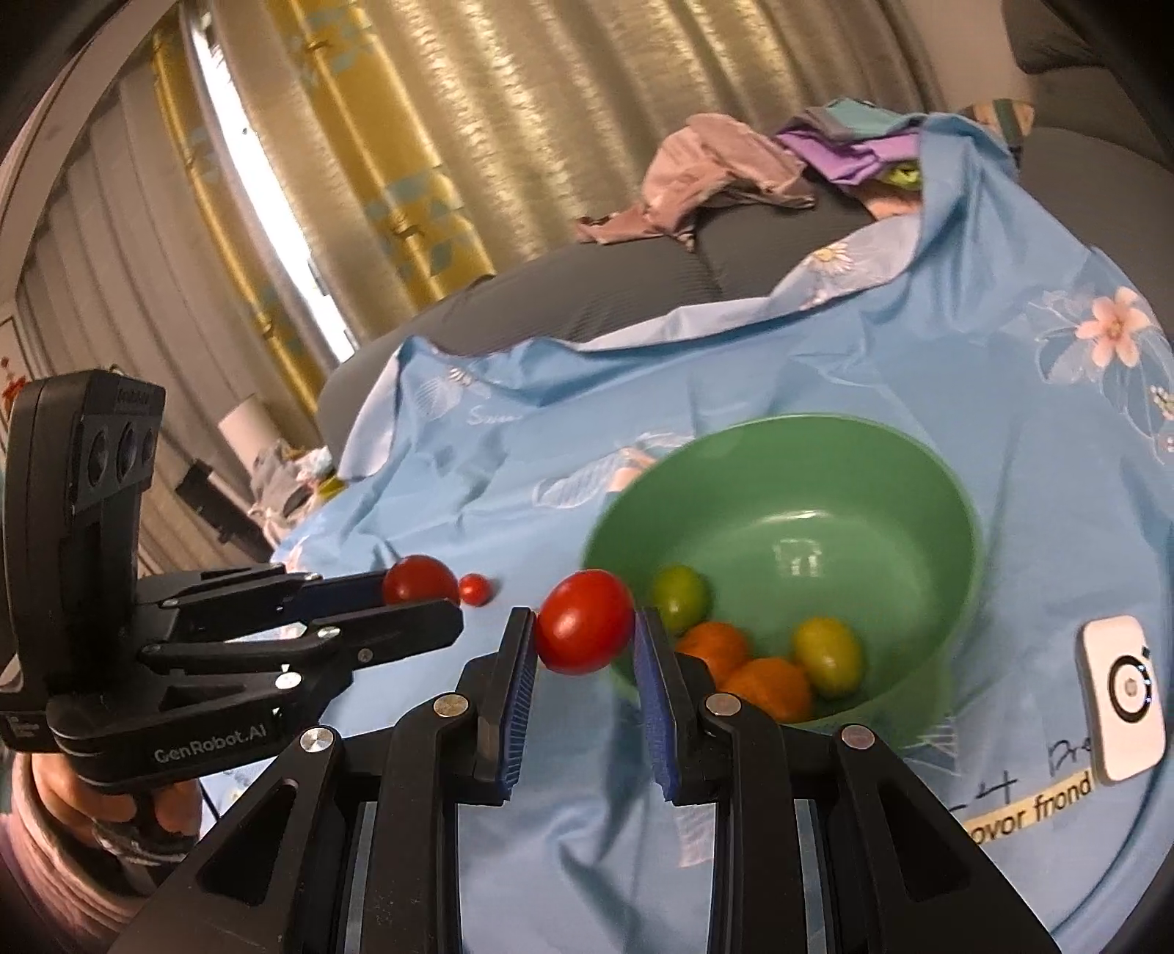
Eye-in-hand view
Operator: If a robot used the oval red tomato at pixel (588, 614)'s position as its estimate of where the green fruit at pixel (825, 647) is, which way would that estimate be off in the image, right or left?
Options: left | right
Robot: left
Operator: Which side edge of the image does the green fruit at pixel (825, 647) fail to be nearer to than the oval red tomato at pixel (588, 614), right or left?
Options: left | right
Robot: left
